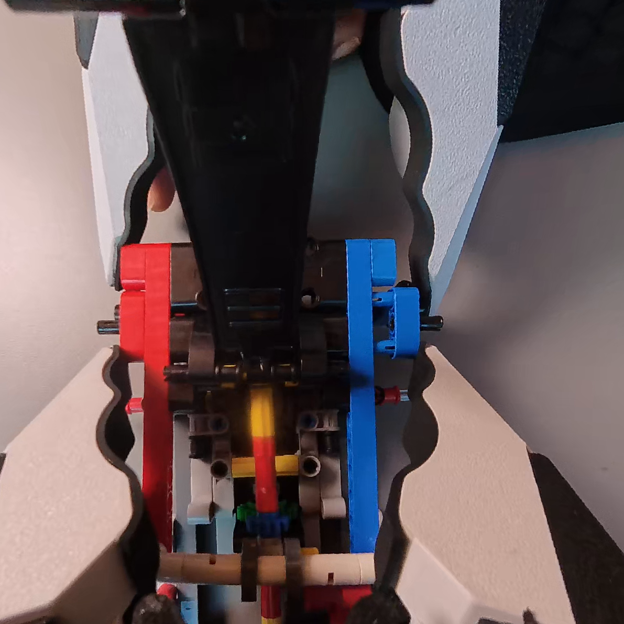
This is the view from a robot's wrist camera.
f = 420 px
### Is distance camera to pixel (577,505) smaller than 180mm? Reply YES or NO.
YES

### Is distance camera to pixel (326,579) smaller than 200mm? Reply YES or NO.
YES

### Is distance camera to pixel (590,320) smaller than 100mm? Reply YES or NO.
NO

